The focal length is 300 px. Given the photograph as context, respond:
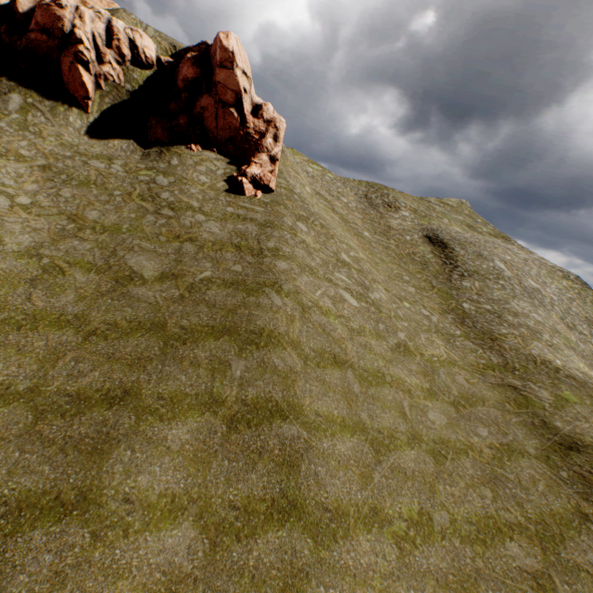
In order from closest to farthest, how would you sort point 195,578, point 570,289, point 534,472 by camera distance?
point 195,578
point 534,472
point 570,289

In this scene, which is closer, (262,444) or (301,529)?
(301,529)

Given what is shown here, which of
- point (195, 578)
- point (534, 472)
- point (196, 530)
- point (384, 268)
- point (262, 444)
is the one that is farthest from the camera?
point (384, 268)

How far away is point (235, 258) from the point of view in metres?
16.8

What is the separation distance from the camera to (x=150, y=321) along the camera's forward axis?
12.8 m

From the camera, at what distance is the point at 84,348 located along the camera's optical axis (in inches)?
450

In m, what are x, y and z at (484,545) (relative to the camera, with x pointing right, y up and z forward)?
(6.78, -8.99, 10.71)

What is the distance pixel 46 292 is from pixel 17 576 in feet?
32.1

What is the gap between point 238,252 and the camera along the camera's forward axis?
17.2 metres

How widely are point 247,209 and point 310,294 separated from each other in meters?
8.15

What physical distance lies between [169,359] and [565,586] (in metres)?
16.2

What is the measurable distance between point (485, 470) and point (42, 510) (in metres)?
16.3

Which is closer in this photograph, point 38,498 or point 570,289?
point 38,498

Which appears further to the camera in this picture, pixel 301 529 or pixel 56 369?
pixel 56 369

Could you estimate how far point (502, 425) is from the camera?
1586 cm

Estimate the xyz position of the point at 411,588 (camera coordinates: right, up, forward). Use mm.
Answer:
(3489, -8843, 8969)

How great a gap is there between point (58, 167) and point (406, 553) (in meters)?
25.3

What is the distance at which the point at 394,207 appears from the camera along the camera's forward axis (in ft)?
142

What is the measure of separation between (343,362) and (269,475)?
641cm

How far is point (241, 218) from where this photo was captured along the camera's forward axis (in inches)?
777

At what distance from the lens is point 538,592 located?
9.93 m

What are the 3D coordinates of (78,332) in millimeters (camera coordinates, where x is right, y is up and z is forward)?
(-8722, -1426, 11852)

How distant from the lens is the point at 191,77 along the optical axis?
76.2 feet
